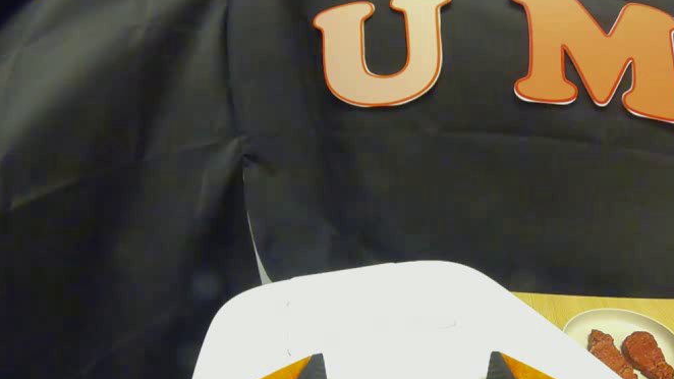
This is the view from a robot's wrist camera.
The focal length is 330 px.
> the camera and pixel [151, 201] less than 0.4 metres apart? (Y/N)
N
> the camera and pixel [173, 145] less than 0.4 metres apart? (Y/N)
N
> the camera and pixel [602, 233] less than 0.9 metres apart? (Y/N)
Y
